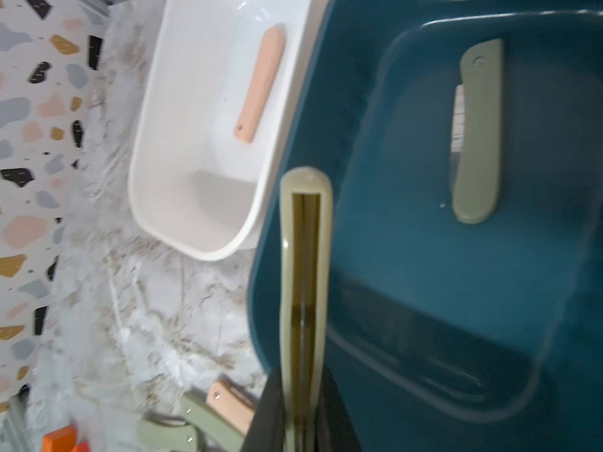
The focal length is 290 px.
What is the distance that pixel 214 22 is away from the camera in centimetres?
27.6

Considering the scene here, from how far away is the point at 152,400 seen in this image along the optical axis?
32.1cm

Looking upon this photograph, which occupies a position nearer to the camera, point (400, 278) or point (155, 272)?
point (400, 278)

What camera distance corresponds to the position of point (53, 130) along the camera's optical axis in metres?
0.508

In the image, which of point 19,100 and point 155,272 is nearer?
point 155,272

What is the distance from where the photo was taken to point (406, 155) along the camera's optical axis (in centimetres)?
19.0

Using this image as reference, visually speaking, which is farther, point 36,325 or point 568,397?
point 36,325

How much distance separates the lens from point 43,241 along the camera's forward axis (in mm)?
537

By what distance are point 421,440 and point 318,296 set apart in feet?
0.388

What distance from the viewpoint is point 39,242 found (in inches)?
20.93

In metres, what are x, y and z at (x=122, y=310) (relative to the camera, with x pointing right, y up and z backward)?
(-0.228, -0.101, -0.367)

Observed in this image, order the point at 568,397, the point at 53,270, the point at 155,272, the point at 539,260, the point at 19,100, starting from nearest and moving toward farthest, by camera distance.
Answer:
the point at 568,397 → the point at 539,260 → the point at 155,272 → the point at 19,100 → the point at 53,270

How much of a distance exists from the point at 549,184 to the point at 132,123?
0.454 metres

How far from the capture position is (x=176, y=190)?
0.286 metres

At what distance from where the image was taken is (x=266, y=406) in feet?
0.250

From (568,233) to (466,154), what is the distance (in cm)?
6.1

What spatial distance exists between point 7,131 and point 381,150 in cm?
60.8

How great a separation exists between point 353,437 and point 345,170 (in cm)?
16.6

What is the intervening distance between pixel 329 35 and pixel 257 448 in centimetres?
17.6

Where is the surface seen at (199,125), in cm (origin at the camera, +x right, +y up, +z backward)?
(-10.6, 9.8, -29.5)

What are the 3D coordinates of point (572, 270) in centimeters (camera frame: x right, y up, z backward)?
(13.5, -2.1, -14.3)

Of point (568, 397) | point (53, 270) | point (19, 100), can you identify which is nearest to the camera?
point (568, 397)

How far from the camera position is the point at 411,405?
0.545 feet
